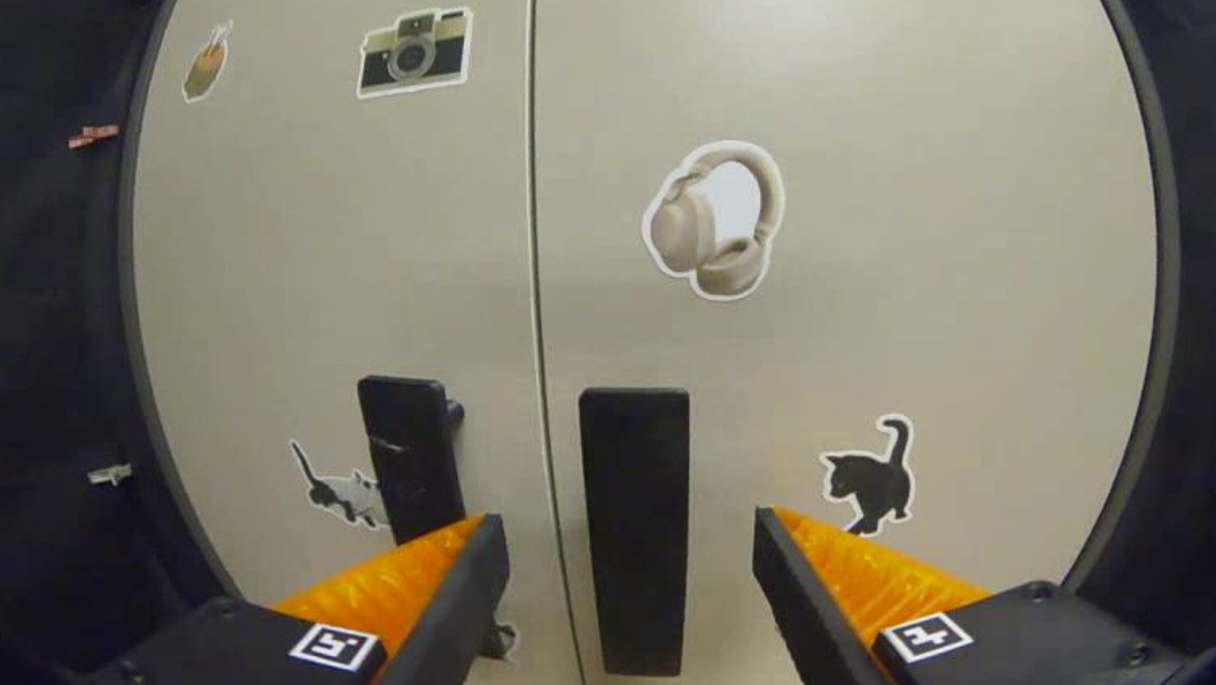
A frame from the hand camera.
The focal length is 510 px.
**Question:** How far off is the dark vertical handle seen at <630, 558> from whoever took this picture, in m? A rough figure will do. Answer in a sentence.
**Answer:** From the viewpoint of this photo, the dark vertical handle seen at <630, 558> is 0.14 m away.

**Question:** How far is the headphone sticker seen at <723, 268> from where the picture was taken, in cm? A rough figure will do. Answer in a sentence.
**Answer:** Measured from the camera, the headphone sticker seen at <723, 268> is 15 cm away.

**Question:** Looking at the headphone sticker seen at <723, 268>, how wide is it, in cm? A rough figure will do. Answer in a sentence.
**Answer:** Side to side, the width of the headphone sticker seen at <723, 268> is about 4 cm.

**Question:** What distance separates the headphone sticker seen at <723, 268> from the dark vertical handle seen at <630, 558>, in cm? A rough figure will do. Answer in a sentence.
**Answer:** The 3D distance between the headphone sticker seen at <723, 268> and the dark vertical handle seen at <630, 558> comes to 11 cm.

